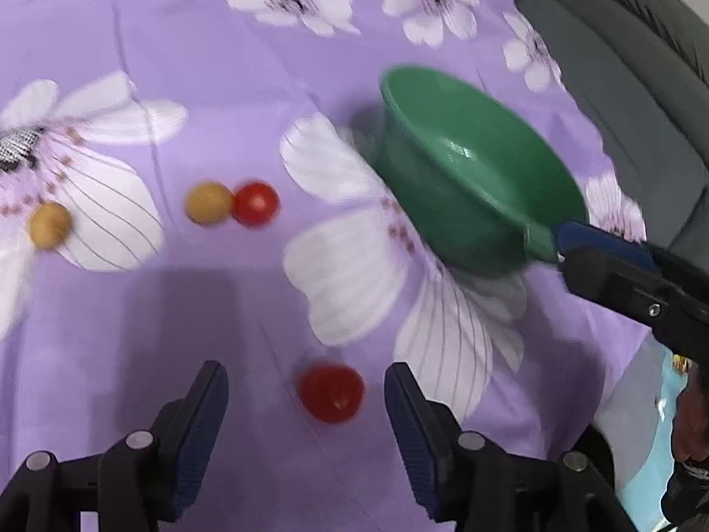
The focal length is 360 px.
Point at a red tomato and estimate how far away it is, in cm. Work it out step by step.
Position in the image: (331, 392)
Opposite edges: (299, 393), (364, 393)
Apparent size = 364 - 299 = 65 px
Actual size ~ 2.9 cm
Distance = focal length * actual size / apparent size = 360 * 2.9 / 65 = 16.1 cm
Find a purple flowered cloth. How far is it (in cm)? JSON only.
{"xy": [104, 53], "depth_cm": 27.0}
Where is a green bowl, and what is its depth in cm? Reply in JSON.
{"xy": [509, 181], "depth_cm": 33.2}
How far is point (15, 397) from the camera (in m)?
0.119
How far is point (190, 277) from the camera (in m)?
0.188
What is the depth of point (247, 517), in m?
0.130
